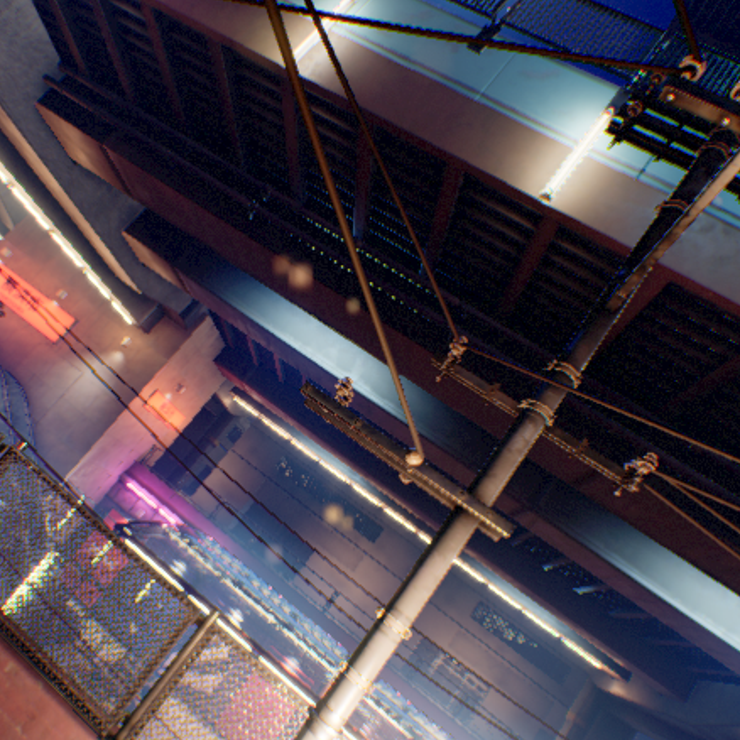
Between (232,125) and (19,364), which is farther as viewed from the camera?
(19,364)

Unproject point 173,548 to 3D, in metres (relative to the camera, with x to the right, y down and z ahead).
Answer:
(-10.11, 9.12, 26.09)

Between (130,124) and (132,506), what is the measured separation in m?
19.8

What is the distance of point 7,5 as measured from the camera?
1234 cm

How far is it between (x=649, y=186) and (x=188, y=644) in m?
8.81

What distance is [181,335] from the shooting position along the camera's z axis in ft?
85.3

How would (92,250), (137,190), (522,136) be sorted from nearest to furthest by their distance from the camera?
(522,136) → (137,190) → (92,250)

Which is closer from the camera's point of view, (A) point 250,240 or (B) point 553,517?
(A) point 250,240

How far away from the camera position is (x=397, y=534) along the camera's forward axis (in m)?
46.6

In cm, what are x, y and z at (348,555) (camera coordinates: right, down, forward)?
(-201, 1624, 4605)

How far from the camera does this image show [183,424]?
30378 millimetres

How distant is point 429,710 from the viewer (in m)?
23.7

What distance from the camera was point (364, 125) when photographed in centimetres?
355

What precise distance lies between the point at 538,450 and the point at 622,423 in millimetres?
1812

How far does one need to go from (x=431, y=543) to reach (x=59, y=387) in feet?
85.6

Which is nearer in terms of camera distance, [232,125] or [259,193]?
[232,125]

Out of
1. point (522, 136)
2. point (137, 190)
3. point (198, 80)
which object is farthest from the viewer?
point (137, 190)

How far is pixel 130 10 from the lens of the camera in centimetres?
1159

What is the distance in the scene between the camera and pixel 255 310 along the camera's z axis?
17.9 meters

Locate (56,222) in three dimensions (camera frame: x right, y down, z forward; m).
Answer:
(-10.82, -5.04, 18.05)

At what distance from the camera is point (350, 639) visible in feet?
81.3

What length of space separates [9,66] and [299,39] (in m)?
8.26

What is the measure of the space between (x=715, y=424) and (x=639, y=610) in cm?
1548
